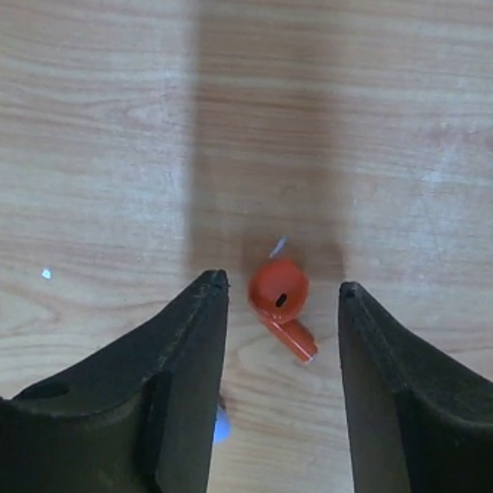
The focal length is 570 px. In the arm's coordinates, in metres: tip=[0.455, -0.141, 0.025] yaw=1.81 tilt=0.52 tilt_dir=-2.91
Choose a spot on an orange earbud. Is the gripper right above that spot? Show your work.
Orange earbud: at (280, 283)
Going straight down, the gripper lands at: (278, 282)
Gap right in the picture ≈ 0.001 m
Gap up in the picture ≈ 0.000 m
Picture right, in the arm's axes = (cos(yaw), sin(yaw)) = (cos(1.81), sin(1.81)) = (-0.237, 0.972)
Picture up, in the arm's axes = (-sin(yaw), cos(yaw)) = (-0.972, -0.237)
Move = gap right × picture right + gap up × picture up = 0.001 × (-0.237, 0.972) + 0.000 × (-0.972, -0.237) = (0.000, 0.001) m
Target = tip + move = (0.455, -0.141) + (0.000, 0.001) = (0.455, -0.140) m
Distance to move = √(0.000² + 0.001²) = 0.001 m
Lined up (within 0.02 m)? 0.001 < 0.02, so yes
